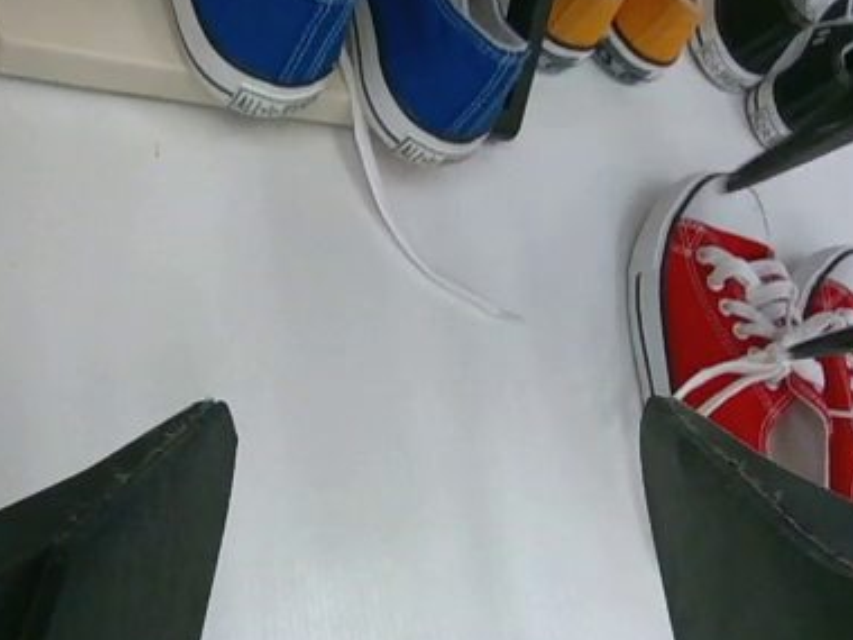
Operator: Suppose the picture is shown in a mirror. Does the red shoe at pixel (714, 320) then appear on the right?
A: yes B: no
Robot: B
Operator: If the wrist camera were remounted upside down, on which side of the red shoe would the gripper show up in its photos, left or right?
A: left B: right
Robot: B
